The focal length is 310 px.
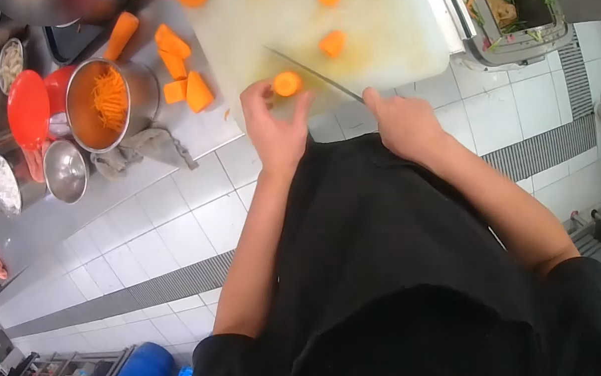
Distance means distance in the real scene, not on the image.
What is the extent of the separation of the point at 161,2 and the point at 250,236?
0.519m

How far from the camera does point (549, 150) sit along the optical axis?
132.3 cm

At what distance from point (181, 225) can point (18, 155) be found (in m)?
1.150

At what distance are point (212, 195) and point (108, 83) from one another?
1.086 metres

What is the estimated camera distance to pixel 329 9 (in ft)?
1.468

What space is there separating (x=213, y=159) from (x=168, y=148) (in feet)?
3.269

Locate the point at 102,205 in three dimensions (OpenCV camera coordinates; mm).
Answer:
(-1246, 88, 1645)

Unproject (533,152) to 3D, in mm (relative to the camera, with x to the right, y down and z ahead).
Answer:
(1284, -228, 1332)

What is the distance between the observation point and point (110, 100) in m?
0.546

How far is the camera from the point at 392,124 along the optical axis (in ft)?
1.353

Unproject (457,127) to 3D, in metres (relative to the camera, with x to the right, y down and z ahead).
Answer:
(0.767, -0.308, 1.346)

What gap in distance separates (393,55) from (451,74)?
3.384 feet

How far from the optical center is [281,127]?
1.448 feet

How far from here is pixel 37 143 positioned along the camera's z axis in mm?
439

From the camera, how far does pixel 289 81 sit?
0.449 meters

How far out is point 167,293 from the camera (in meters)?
1.961

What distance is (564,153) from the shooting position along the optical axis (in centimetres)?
132.5
